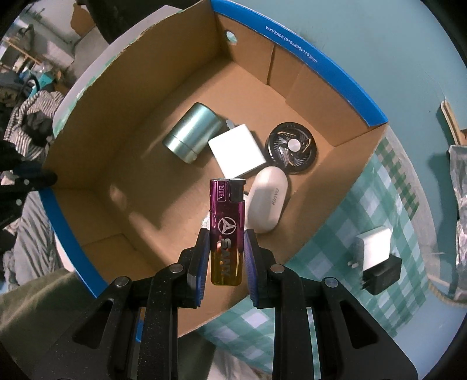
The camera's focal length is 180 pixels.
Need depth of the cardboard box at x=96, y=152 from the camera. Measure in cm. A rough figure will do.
19
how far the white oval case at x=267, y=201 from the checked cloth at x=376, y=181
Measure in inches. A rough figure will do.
7
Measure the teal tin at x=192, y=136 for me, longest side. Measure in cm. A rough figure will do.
6
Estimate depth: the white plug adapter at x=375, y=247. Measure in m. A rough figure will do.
0.17
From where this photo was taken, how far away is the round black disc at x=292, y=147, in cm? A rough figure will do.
18
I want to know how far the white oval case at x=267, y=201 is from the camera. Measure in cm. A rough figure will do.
17
